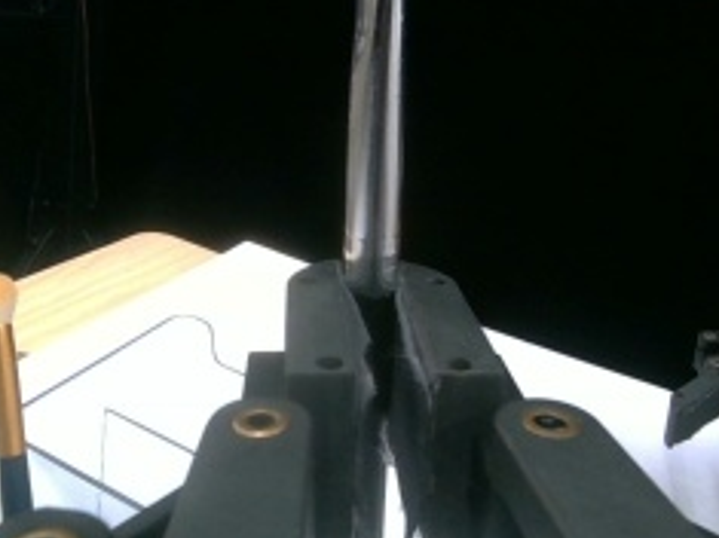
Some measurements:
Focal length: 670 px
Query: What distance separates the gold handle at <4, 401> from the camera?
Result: 16.9 cm
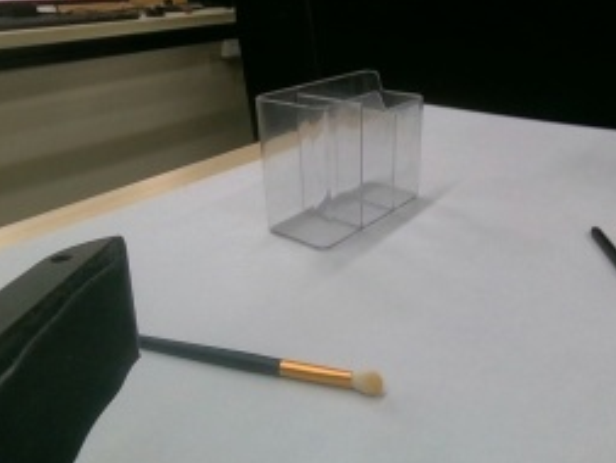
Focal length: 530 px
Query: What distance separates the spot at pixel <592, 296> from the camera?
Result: 30.0 cm
